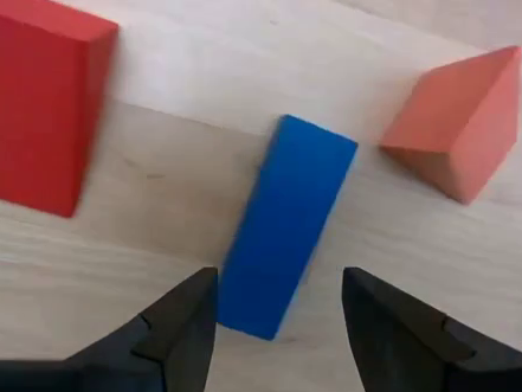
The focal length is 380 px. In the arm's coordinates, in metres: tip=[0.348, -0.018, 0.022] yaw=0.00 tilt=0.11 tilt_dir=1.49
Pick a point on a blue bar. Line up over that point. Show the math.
Blue bar: pixel (285, 223)
Spot straight below the gripper: (276, 261)
Offset right in the image ~ 0.003 m
Offset up in the image ~ 0.012 m
Image right, in the arm's axes = (cos(yaw), sin(yaw)) = (cos(0.00), sin(0.00)) = (1.000, 0.000)
Image up, in the arm's axes = (-sin(yaw), cos(yaw)) = (0.000, 1.000)
Move = offset right * image right + offset up * image up = 0.003 * (1.000, 0.000) + 0.012 * (0.000, 1.000) = (0.003, 0.012) m
New position = tip + move = (0.348, -0.018) + (0.003, 0.012) = (0.351, -0.006) m
Length of the move = sqrt(0.003**2 + 0.012**2) = 0.012 m
Lined up before moving (within 0.02 m)? 0.012 < 0.02, so yes
